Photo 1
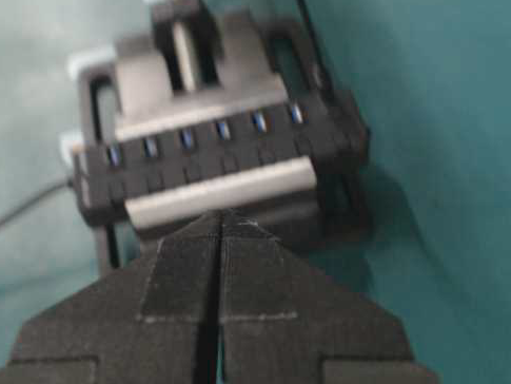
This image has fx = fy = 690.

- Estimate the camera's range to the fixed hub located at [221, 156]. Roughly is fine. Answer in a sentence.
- The depth is 368 mm.
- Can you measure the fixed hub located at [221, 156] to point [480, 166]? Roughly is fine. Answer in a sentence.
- My estimate is 160 mm.
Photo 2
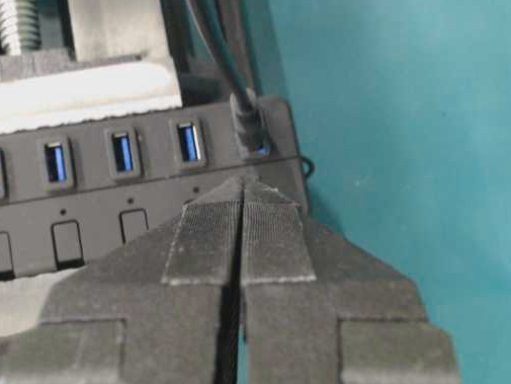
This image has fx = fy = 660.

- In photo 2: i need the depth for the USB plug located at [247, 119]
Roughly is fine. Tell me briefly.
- About 178 mm.
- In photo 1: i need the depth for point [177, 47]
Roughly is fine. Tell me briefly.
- Roughly 437 mm from the viewpoint.
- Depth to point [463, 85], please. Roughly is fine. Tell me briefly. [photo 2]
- About 277 mm.
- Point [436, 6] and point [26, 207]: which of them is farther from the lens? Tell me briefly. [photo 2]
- Looks like point [436, 6].
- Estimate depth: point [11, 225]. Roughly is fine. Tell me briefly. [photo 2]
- Around 197 mm.
